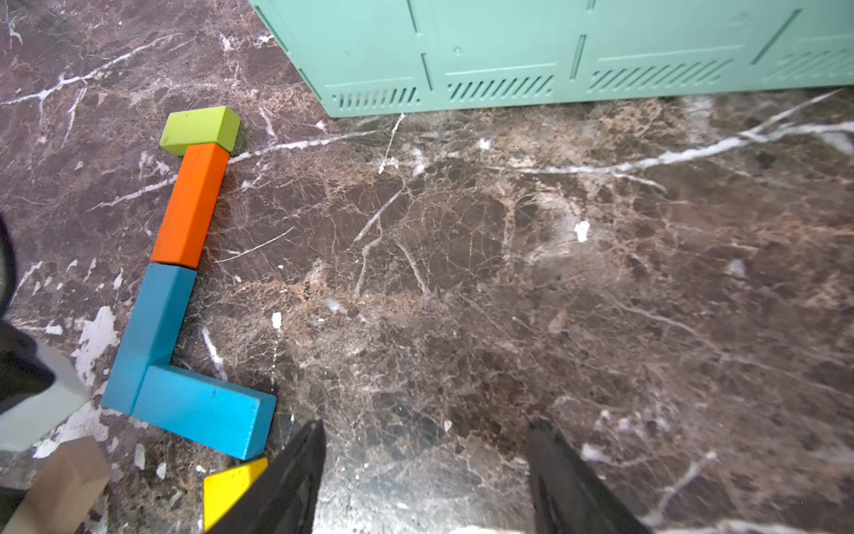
Operator: Could you tell me how long the orange block at <185, 225> is in the real world? In inches, please. Tell me briefly.
Robot: 3.5 inches end to end.
Operator: Which one is closer to the lens, the blue block at <215, 412> or the green block at <211, 125>, in this image? Tell me briefly.
Robot: Looks like the blue block.
